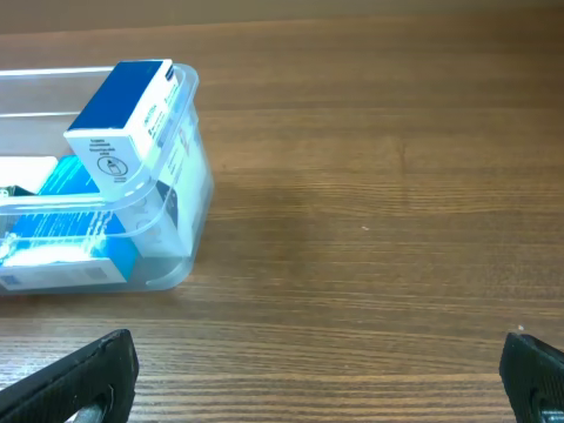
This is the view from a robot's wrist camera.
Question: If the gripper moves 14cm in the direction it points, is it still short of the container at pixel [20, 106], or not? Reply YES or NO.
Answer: YES.

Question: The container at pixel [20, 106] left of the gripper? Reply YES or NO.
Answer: YES.

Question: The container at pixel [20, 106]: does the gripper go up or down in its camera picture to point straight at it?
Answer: Up.

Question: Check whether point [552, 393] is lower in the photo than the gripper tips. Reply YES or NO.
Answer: YES.

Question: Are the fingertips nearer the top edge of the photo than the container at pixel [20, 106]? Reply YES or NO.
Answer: NO.

